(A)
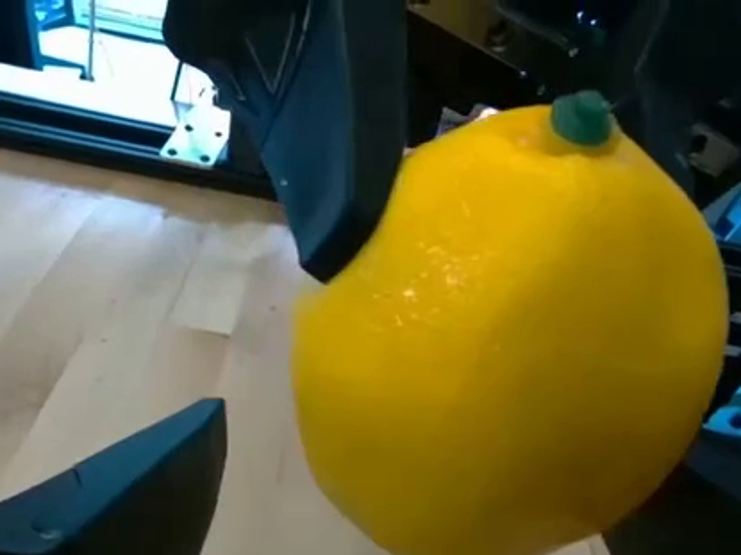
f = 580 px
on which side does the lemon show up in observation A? right
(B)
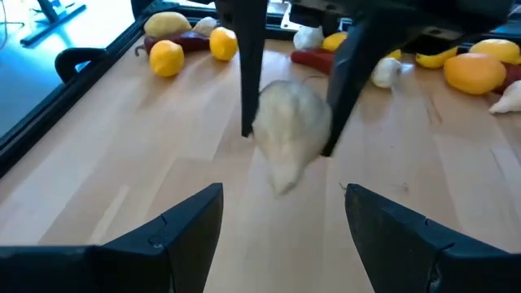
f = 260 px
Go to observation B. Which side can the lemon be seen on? left
